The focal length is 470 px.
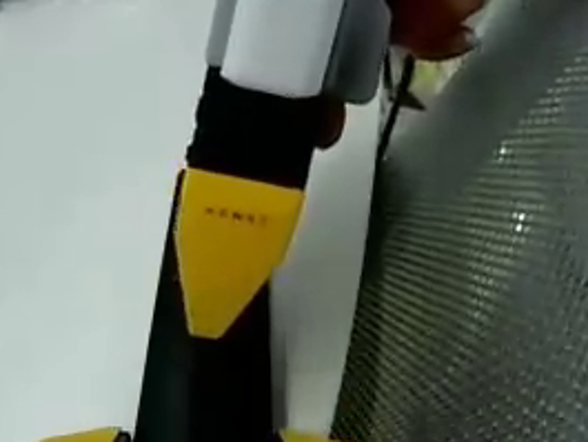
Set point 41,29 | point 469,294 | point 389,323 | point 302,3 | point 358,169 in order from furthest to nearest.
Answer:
point 41,29 → point 358,169 → point 389,323 → point 469,294 → point 302,3

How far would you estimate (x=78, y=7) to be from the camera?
42.6cm

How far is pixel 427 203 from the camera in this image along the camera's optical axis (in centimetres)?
19.0

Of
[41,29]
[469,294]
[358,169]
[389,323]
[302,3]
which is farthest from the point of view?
[41,29]

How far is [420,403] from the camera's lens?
141 mm

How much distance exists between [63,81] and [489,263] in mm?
290

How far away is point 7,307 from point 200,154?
111 millimetres

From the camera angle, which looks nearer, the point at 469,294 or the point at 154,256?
the point at 469,294

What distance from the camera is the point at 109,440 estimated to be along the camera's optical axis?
0.305ft

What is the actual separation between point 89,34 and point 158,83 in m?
0.13

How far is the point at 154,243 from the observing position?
188 mm

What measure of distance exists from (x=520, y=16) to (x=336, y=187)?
0.12 m

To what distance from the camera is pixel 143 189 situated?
0.21m

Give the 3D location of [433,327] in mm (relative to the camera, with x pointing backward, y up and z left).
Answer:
(-154, -36, -49)

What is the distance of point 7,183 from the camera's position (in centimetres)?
20.3

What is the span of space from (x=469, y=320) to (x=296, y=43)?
0.333ft

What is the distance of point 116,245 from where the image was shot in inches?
7.23

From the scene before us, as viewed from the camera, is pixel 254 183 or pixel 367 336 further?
pixel 367 336

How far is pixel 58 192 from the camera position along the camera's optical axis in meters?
0.20

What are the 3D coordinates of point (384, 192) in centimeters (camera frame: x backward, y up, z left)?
(-22.5, 1.3, -4.4)

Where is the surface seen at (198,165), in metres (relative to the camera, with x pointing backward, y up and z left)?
(-0.099, 0.012, 0.020)

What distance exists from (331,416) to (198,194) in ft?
0.29

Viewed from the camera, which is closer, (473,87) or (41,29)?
(473,87)
